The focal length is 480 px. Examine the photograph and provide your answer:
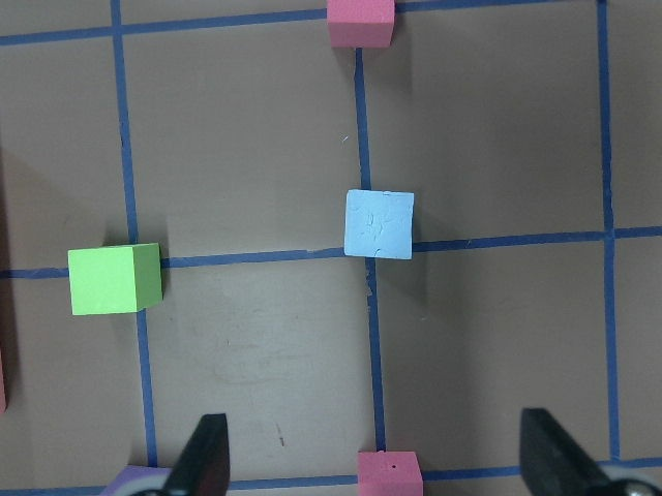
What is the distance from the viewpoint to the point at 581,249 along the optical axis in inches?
18.97

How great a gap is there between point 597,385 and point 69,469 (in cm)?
56.0

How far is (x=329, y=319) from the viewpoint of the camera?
493mm

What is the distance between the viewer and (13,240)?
1.631 ft

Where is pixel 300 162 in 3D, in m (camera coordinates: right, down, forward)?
(-0.036, -0.086, 0.485)

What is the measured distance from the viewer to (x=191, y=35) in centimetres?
48.1

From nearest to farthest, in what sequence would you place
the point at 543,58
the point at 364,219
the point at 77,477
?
the point at 364,219 < the point at 543,58 < the point at 77,477

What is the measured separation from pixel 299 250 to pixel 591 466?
39.3 centimetres

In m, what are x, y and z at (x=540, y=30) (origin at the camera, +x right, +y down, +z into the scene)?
(0.203, -0.215, 0.472)

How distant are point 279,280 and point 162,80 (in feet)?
0.77

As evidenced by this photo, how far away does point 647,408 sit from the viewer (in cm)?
48.8

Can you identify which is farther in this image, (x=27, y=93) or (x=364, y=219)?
(x=27, y=93)

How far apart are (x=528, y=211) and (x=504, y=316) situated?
0.359 ft

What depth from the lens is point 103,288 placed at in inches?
17.14

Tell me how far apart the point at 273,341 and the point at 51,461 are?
0.27 metres

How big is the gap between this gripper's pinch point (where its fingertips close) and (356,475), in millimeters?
385

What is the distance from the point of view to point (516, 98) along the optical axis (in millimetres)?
476

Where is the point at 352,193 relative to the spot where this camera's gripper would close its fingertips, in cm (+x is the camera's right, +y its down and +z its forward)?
(0.3, -10.6, 26.7)

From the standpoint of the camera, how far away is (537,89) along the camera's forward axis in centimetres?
47.5

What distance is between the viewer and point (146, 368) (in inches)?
19.70

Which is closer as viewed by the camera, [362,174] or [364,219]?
[364,219]

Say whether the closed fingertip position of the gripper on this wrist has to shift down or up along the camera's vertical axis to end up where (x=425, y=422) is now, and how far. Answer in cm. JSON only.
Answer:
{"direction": "down", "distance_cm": 12.3}

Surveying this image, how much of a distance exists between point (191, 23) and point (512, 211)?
374mm

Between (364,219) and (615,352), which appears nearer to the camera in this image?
(364,219)

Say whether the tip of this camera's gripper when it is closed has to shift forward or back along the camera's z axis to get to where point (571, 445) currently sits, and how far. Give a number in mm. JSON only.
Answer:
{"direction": "back", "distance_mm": 40}

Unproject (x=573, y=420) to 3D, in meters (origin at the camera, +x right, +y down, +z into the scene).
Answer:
(0.245, 0.178, 0.491)

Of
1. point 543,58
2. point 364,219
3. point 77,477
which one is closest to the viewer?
point 364,219
